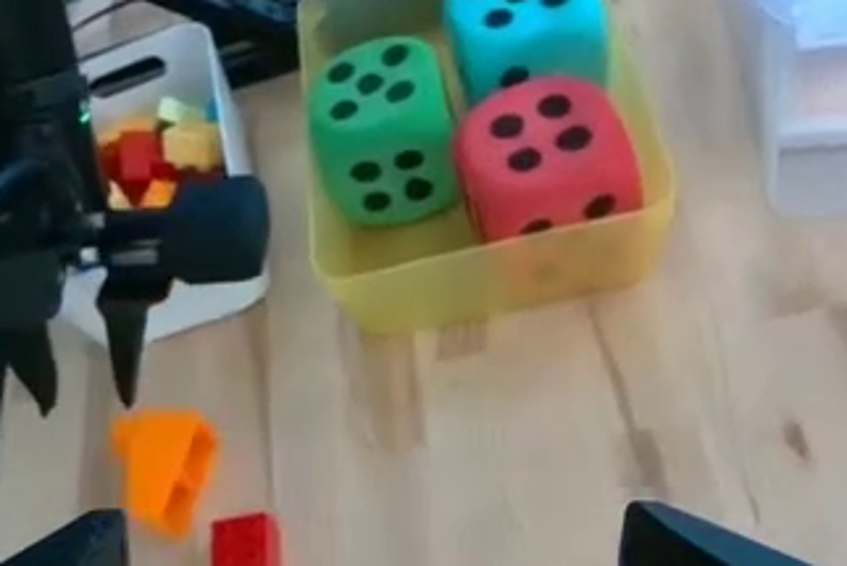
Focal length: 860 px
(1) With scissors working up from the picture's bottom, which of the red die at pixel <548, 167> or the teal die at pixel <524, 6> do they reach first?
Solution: the red die
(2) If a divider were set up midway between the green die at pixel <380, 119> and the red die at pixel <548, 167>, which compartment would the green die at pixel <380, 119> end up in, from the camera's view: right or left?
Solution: left
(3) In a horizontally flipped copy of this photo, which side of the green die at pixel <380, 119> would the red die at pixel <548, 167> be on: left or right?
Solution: left
